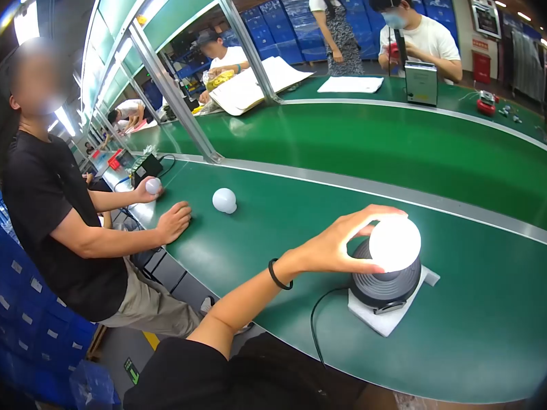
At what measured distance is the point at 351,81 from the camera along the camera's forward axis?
85.0cm

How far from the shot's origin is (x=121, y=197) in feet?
2.222

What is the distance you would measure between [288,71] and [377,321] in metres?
1.278

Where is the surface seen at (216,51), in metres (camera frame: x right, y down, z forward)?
(-0.456, -1.227, 1.305)

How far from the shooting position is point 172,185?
0.803m

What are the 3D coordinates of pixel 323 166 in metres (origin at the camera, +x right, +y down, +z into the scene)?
(0.307, -0.236, 1.255)

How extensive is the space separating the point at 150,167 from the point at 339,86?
3.205 feet

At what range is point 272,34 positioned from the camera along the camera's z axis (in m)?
3.295

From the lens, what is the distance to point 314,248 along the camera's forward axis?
0.243m

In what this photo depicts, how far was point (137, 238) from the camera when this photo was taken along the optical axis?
461 millimetres

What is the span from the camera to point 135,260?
92.6 cm

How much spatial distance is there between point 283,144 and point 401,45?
842mm

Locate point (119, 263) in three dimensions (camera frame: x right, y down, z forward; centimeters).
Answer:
(-57.6, 21.9, 61.1)

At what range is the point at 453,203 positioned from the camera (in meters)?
0.330

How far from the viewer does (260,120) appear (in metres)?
1.121

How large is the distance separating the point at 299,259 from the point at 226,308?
0.136m
